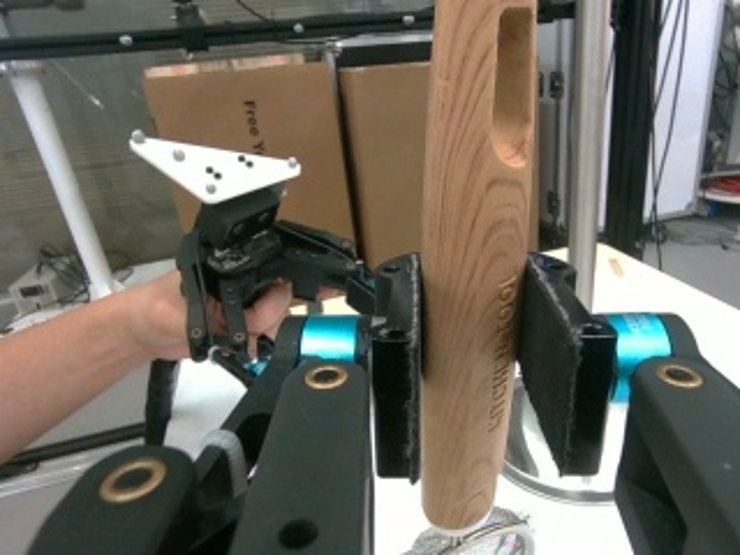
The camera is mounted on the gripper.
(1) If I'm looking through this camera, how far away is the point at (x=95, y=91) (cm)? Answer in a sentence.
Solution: The distance from the camera to the point at (x=95, y=91) is 232.1 centimetres.
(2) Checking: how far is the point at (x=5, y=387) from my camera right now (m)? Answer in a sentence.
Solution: The z-distance from the camera to the point at (x=5, y=387) is 0.402 metres.
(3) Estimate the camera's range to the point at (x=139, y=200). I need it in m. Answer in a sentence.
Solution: Along the camera's viewing axis, the point at (x=139, y=200) is 2.532 metres out.
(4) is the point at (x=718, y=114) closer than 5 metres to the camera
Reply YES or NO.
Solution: YES
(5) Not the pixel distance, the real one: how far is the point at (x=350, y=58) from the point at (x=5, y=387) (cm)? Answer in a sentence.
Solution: A string stretched from the point at (x=350, y=58) to the point at (x=5, y=387) would measure 173.7 centimetres.
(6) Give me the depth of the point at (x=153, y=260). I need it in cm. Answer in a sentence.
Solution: In camera coordinates, the point at (x=153, y=260) has a depth of 265.1 centimetres.
